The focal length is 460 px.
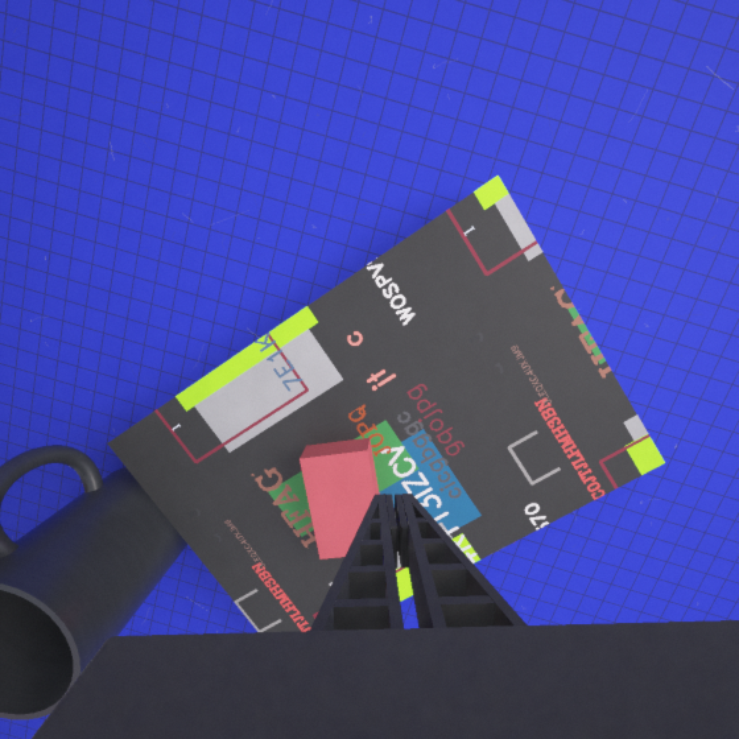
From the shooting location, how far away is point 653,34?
0.22 metres

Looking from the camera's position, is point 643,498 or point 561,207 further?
point 643,498

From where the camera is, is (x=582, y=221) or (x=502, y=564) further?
(x=502, y=564)

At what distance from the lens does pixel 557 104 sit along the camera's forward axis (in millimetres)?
232

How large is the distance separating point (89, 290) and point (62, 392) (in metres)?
0.07

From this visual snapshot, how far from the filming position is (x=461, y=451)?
241 millimetres

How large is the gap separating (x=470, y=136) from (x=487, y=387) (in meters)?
0.13

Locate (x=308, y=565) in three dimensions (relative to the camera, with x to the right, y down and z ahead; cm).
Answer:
(-3.5, 11.2, 26.2)

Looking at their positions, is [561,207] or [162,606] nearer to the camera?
[561,207]

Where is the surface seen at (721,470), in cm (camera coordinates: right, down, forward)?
(20.5, 5.9, 26.8)

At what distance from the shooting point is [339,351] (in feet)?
0.77

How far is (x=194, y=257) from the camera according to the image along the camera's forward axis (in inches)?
10.26

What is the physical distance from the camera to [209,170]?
0.25m

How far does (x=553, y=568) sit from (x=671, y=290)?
0.18 metres

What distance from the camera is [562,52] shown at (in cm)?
22.6

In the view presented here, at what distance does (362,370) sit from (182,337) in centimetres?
11.4

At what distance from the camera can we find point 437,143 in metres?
0.24
